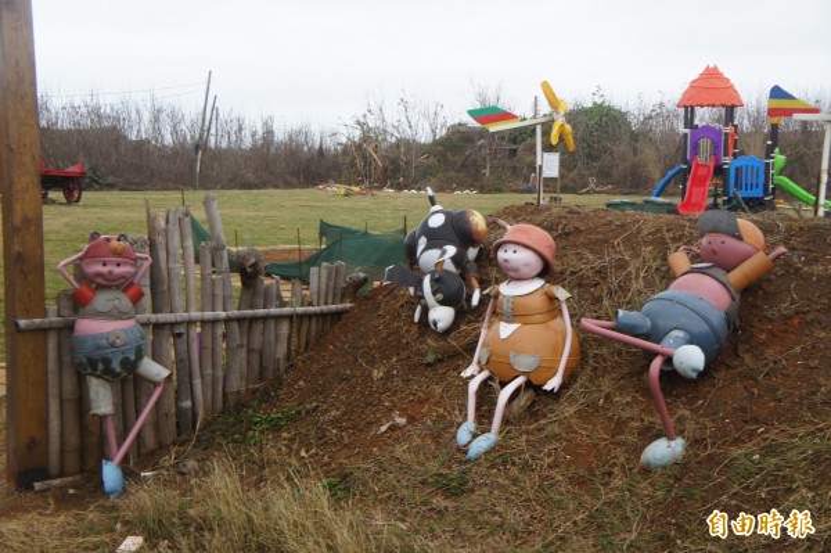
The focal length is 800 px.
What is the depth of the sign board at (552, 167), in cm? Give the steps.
Opposite edges: (551, 152), (551, 178)
Actual size: about 36.0 cm
Size in the image = 178 - 152 = 26 px
Depth = focal length * actual size / size in the image = 800 * 36.0 / 26 = 1107.7 cm
